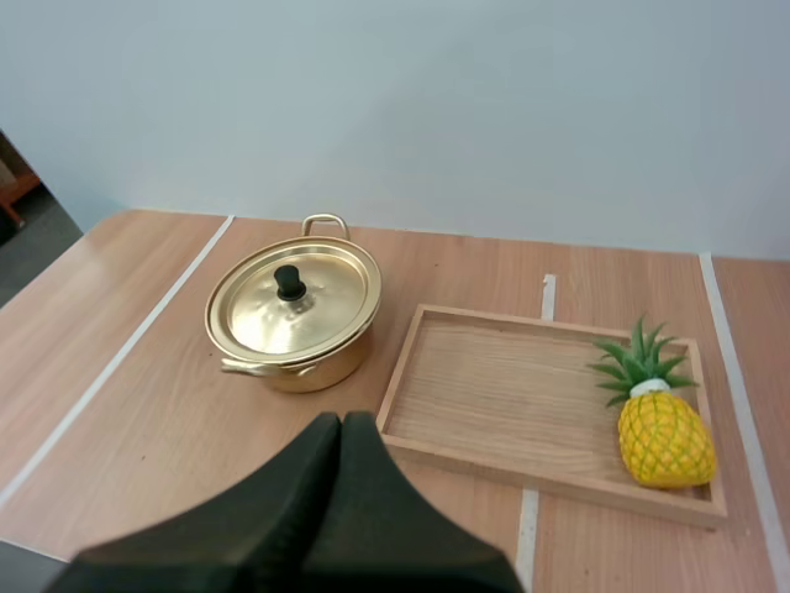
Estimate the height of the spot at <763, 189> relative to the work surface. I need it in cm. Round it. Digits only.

9

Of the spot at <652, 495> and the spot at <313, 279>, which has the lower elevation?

spot at <652, 495>

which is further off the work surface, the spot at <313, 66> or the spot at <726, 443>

spot at <313, 66>

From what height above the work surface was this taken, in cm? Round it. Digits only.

38

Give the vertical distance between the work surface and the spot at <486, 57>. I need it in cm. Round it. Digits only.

21

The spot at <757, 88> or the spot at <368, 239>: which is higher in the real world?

spot at <757, 88>

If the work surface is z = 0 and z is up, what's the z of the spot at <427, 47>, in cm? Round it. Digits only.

22

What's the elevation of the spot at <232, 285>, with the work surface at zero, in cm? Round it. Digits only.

7

